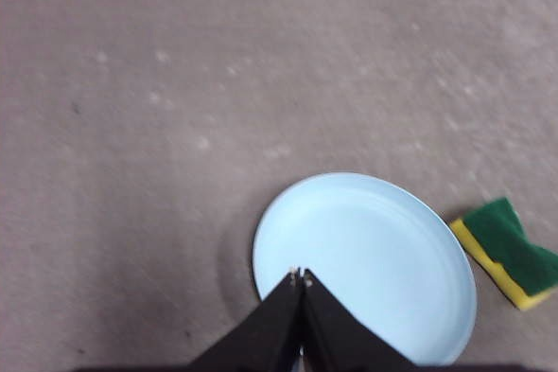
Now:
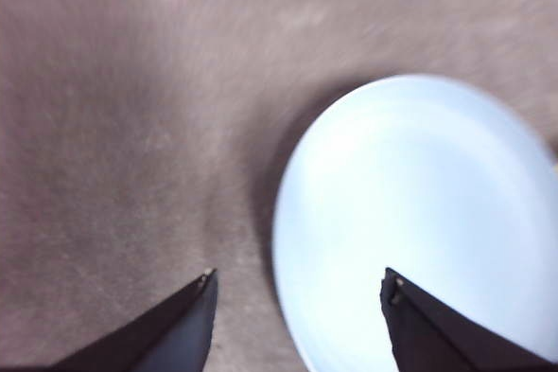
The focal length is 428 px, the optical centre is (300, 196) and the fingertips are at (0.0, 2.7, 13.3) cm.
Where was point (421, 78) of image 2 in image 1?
[347, 174]
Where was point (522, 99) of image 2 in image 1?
[428, 187]
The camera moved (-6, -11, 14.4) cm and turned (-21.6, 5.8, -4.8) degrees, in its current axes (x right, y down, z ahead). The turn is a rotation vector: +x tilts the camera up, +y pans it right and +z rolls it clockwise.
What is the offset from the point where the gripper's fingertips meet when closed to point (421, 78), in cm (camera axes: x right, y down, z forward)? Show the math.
Match in image 1: (347, 174)
Lens distortion: small
Without the rotation = (347, 174) rotated by (21.6, -5.8, 4.8) degrees = (314, 4)
Shift in x = 314 - 421 = -107 px
Pixels from centre = 314 - 300 = 14 px
Depth = (focal length * move right - pixels from centre * move ahead) / shift = (428 * (-6) - 14 * 14.4) / (-107) = (-2568 - 201.6) / (-107) = -2769.6 / (-107) = 25.9 cm
Right of the camera = (x - centre x) * depth / focal length = (421 - 300) * 25.9 / 428 = 7.3 cm
Down from the camera = (y - centre y) * depth / focal length = (78 - 196) * 25.9 / 428 = -7.1 cm
From the fingertips = (right, down, depth) - fingertips = (7.3, -7.1, 25.9) - (0.0, 2.7, 13.3) = (7.3, -9.8, 12.6) cm
Between the fingers? no
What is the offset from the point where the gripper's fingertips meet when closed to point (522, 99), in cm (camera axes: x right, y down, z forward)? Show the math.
Match in image 1: (428, 187)
Lens distortion: small
Without the rotation = (428, 187) rotated by (21.6, -5.8, 4.8) degrees = (397, 29)
Shift in x = 397 - 522 = -125 px
Pixels from centre = 397 - 300 = 97 px
Depth = (focal length * move right - pixels from centre * move ahead) / shift = (428 * (-6) - 97 * 14.4) / (-125) = (-2568 - 1396.8) / (-125) = -3964.8 / (-125) = 31.7 cm
Right of the camera ~ 16.2 cm
Down from the camera ~ -7.1 cm
From the fingertips = (right, down, depth) - fingertips = (16.2, -7.1, 31.7) - (0.0, 2.7, 13.3) = (16.2, -9.8, 18.4) cm
Between the fingers? no
